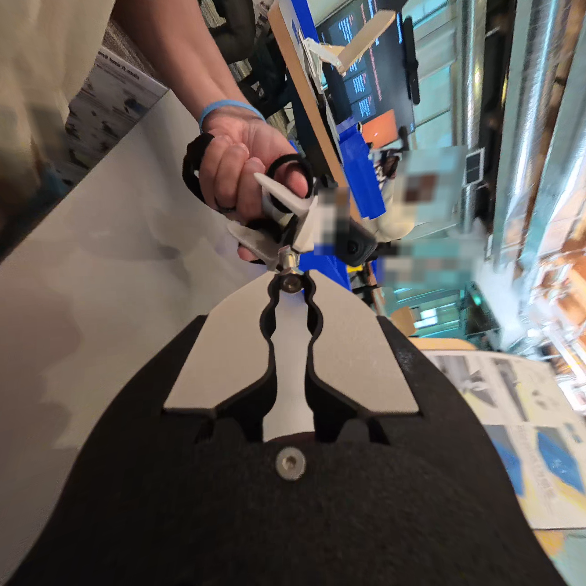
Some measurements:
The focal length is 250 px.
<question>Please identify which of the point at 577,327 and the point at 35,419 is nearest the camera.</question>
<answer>point at 35,419</answer>
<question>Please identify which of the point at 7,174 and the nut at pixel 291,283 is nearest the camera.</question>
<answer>nut at pixel 291,283</answer>
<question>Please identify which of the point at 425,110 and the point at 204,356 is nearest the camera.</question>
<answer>point at 204,356</answer>
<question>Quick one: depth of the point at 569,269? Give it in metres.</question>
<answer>3.46</answer>
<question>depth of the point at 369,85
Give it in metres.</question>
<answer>3.17</answer>
